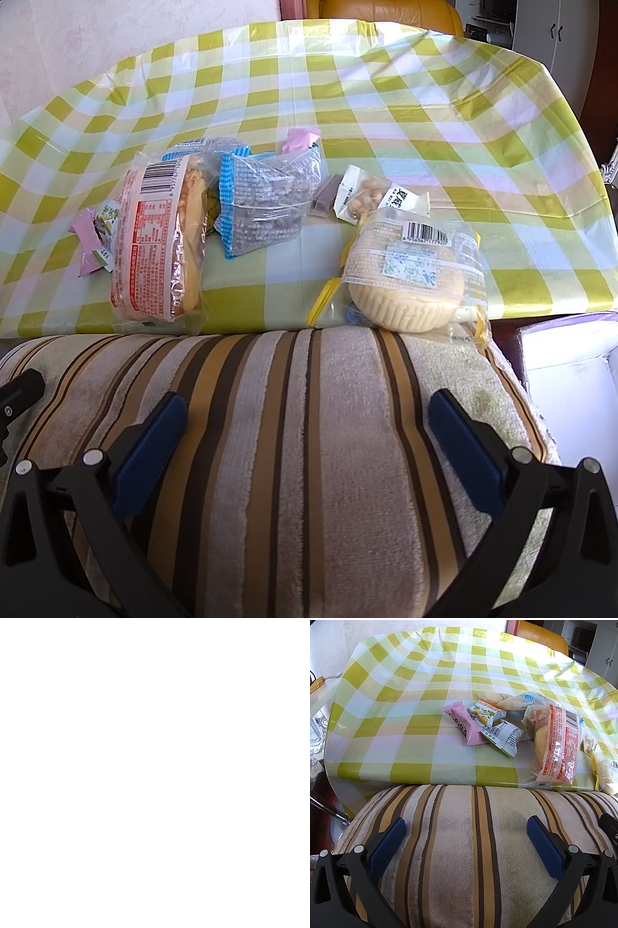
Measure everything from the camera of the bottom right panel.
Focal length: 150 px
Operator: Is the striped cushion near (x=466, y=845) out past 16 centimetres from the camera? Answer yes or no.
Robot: no
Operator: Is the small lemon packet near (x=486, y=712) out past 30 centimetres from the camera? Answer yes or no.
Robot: no
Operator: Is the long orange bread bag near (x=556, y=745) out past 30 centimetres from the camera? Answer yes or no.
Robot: no
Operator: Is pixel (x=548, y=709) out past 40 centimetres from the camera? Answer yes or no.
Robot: no
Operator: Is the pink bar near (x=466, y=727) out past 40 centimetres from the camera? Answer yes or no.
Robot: no
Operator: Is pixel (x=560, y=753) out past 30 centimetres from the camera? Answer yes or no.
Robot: no
